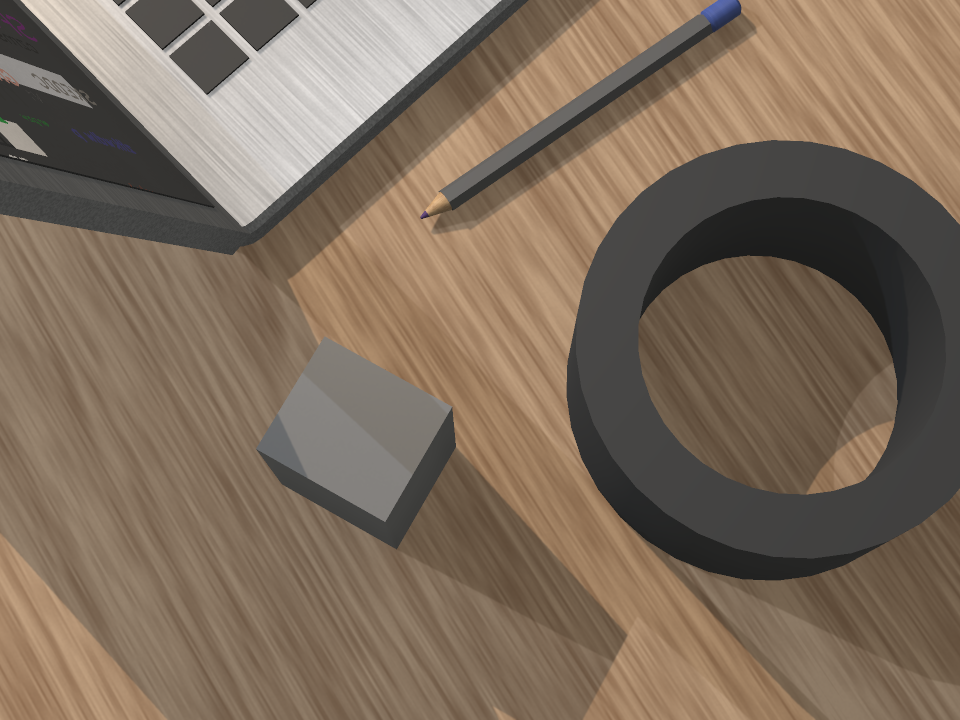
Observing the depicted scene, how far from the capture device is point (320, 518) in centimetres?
43.2

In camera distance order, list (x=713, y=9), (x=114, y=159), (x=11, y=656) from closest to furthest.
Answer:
(x=114, y=159)
(x=11, y=656)
(x=713, y=9)

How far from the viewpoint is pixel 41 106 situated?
38.0 centimetres

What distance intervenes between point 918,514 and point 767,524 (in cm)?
3.6

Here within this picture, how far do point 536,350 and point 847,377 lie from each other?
0.086m

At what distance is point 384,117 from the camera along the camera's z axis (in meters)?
0.450

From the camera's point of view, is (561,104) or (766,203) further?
(561,104)

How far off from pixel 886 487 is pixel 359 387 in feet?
0.426

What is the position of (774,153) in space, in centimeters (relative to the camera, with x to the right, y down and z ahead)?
(7.5, -5.3, 40.6)

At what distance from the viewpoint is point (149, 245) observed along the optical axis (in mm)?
452

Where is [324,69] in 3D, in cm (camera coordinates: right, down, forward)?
(-4.4, -8.2, 45.1)

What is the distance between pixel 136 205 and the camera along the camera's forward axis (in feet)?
1.232

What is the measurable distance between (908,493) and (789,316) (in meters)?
0.077

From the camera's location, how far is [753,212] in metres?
0.413

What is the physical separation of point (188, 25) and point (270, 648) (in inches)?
6.93

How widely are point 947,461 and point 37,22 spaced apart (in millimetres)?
274

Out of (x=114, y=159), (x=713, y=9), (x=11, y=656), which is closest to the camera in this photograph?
(x=114, y=159)

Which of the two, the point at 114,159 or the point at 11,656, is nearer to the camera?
the point at 114,159

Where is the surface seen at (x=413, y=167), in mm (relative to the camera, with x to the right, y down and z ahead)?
(-19, -55, 457)

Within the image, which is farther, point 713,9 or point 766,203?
point 713,9

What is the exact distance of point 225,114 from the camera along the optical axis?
0.448 meters

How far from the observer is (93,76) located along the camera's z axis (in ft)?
1.473

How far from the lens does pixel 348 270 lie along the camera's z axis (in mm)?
450
